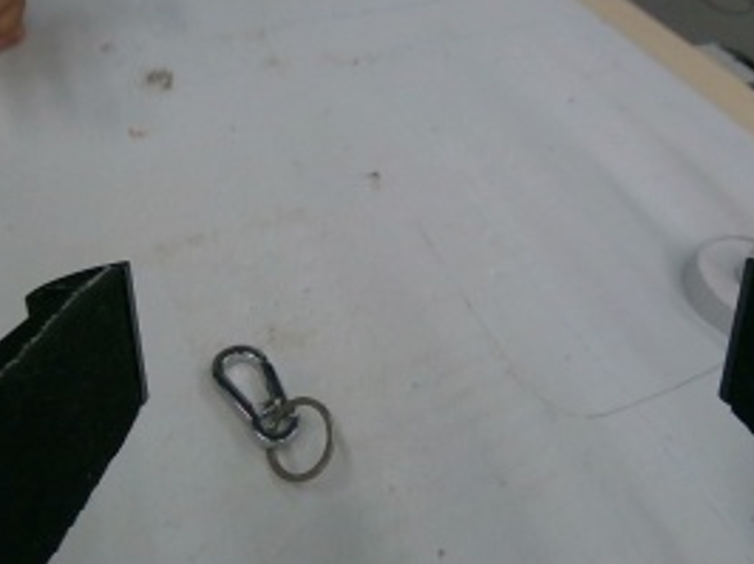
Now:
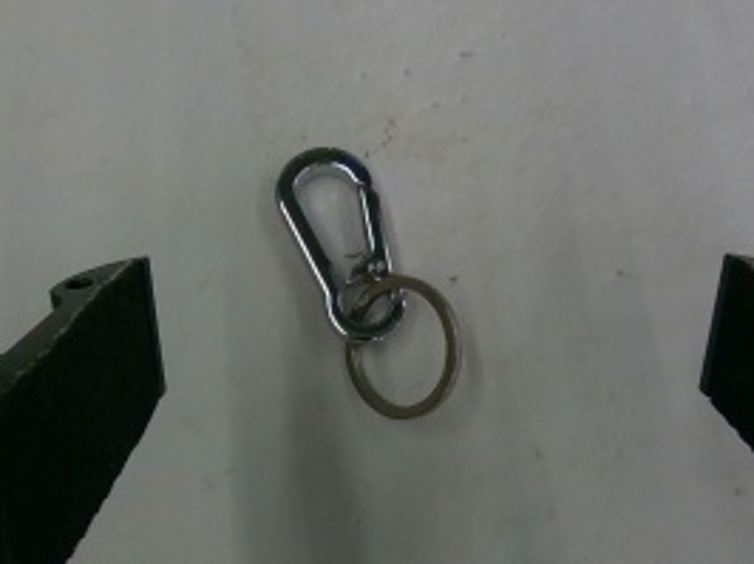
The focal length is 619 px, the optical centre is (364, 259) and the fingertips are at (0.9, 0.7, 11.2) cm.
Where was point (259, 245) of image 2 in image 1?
[202, 407]
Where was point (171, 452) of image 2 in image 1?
[159, 545]
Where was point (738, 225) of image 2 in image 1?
[467, 350]
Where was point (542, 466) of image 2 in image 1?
[396, 495]
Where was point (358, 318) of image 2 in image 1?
[272, 431]
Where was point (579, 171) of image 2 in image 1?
[381, 337]
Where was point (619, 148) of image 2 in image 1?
[398, 323]
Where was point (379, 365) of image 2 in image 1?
[288, 457]
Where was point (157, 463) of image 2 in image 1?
[152, 554]
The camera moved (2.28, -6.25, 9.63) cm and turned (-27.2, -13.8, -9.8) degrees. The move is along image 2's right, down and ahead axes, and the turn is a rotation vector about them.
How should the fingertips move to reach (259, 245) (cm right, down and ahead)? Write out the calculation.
Same point in image 1: (202, 407)
Lens distortion: small
Without the rotation = (202, 407) rotated by (27.2, 13.8, 9.8) degrees = (359, 91)
Shift in y = 91 − 245 = -154 px
Pixels from centre = 91 − 259 = -168 px
Depth = (focal length × move down − pixels from centre × move ahead) / shift = (619 × (-6.25) − (-168) × 9.63) / (-154) = (-3868.75 − (-1617.84)) / (-154) = -2250.91 / (-154) = 14.6 cm
Right of the camera = (x − centre x) × depth / focal length = (259 − 364) × 14.6 / 619 = -2.5 cm
Down from the camera = (y − centre y) × depth / focal length = (245 − 259) × 14.6 / 619 = -0.3 cm
Offset = (right, down, depth) − fingertips = (-2.5, -0.3, 14.6) − (0.9, 0.7, 11.2) = (-3.4, -1.0, 3.4) cm
Is that point where the fingertips would close? no
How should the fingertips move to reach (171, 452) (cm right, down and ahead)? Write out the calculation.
Same point in image 1: (159, 545)
Lens distortion: small
Without the rotation = (159, 545) rotated by (27.2, 13.8, 9.8) degrees = (311, 206)
Shift in y = 206 − 452 = -246 px
Pixels from centre = 206 − 259 = -53 px
Depth = (focal length × move down − pixels from centre × move ahead) / shift = (619 × (-6.25) − (-53) × 9.63) / (-246) = (-3868.75 − (-510.39)) / (-246) = -3358.36 / (-246) = 13.7 cm
Right of the camera = (x − centre x) × depth / focal length = (171 − 364) × 13.7 / 619 = -4.3 cm
Down from the camera = (y − centre y) × depth / focal length = (452 − 259) × 13.7 / 619 = 4.3 cm
Offset = (right, down, depth) − fingertips = (-4.3, 4.3, 13.7) − (0.9, 0.7, 11.2) = (-5.2, 3.6, 2.5) cm
Is that point where the fingertips would close? no
